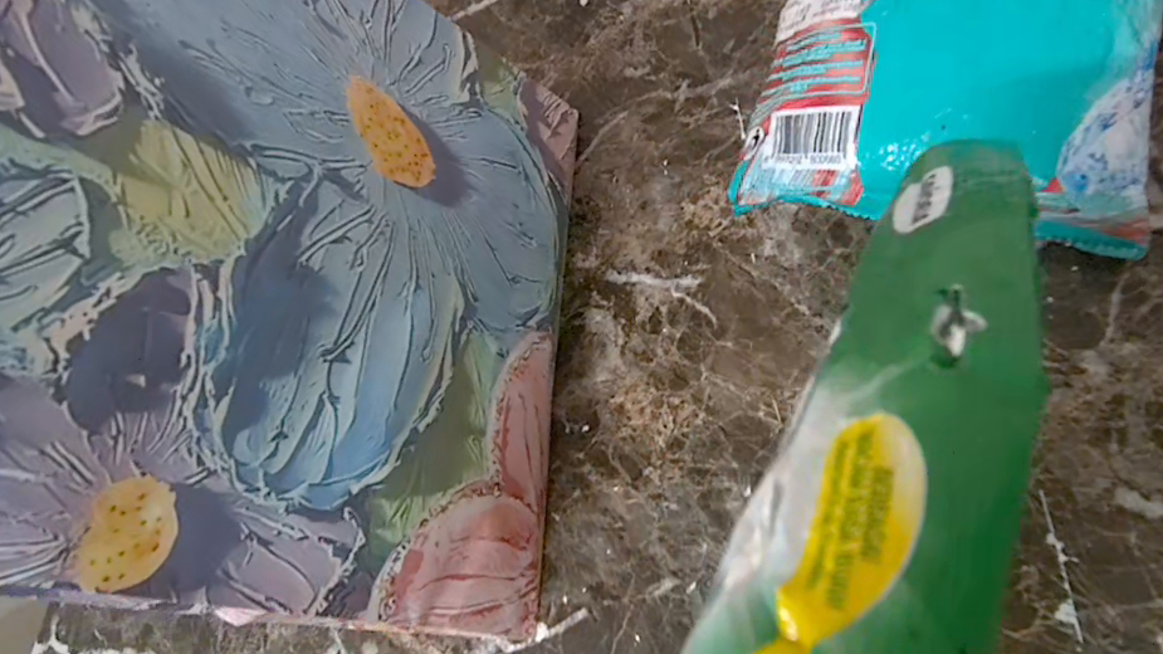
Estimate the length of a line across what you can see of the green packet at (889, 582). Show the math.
Actual size ~ 3.2 cm
Edges: (726, 552), (1001, 604)
Apparent size = sqrt((1001 - 726)**2 + (604 - 552)**2) = 280 px
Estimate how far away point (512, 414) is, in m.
0.295
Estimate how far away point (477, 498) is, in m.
0.279
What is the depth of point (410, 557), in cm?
26.0
